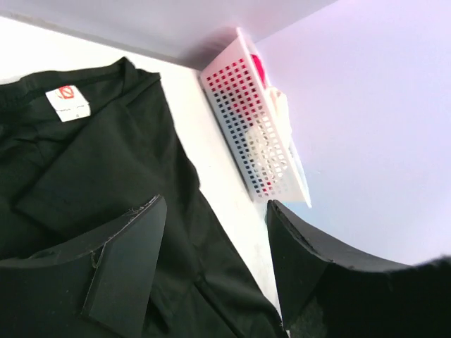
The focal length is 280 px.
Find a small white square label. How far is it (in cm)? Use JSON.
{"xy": [69, 103], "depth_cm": 20.6}
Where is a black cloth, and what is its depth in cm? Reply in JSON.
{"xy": [72, 175], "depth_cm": 18.1}
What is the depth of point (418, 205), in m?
0.705
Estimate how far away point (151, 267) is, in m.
0.126
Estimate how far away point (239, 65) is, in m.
0.458
